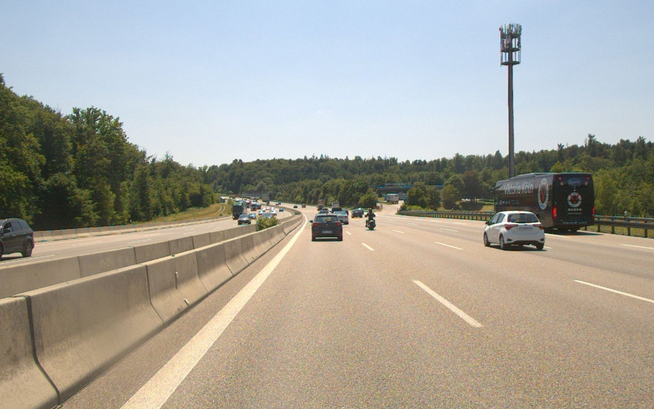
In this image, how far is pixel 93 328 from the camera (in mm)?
6472

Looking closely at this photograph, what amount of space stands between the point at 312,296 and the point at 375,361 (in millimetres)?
5878

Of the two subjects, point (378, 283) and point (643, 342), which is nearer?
point (643, 342)

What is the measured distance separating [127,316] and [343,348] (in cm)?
254

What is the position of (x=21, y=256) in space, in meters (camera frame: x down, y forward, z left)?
(2.21, 29.66, 13.67)

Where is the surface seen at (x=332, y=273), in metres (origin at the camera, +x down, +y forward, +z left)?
(1.81, 18.18, -0.15)

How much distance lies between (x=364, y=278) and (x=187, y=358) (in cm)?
959

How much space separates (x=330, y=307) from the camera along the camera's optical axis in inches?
451

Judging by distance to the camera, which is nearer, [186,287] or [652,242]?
[186,287]

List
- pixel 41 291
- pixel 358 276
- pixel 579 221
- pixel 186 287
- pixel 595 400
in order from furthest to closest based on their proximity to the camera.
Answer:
pixel 579 221 → pixel 358 276 → pixel 186 287 → pixel 41 291 → pixel 595 400

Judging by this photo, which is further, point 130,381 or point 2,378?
point 130,381

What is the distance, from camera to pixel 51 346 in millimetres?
5446

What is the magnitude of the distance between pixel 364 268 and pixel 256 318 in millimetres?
9785

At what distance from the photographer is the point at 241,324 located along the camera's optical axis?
962cm

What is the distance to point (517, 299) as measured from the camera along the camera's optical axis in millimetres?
12275

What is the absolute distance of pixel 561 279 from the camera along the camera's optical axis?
1605 cm

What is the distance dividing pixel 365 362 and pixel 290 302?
5.16 meters

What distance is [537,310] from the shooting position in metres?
10.9

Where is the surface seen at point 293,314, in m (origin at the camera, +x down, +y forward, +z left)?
(1.70, 10.66, 0.55)

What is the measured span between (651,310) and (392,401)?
26.1ft

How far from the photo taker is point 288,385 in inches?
247

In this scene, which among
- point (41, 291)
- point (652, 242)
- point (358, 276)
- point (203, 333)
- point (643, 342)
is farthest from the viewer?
point (652, 242)

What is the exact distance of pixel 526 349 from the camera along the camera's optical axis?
7.74 m
